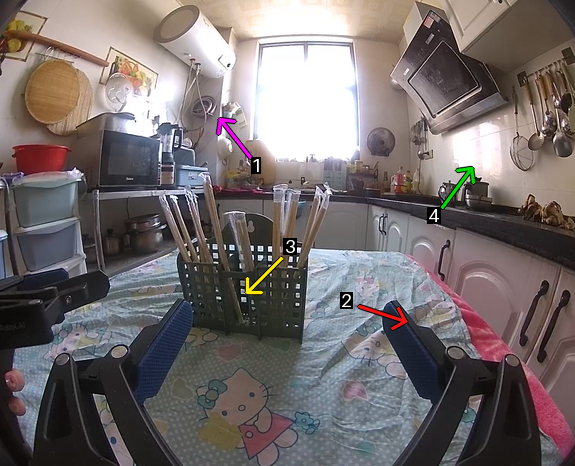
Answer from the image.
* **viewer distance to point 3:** 1 foot
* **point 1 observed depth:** 7 feet
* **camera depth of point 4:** 4 feet
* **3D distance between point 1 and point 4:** 7 feet
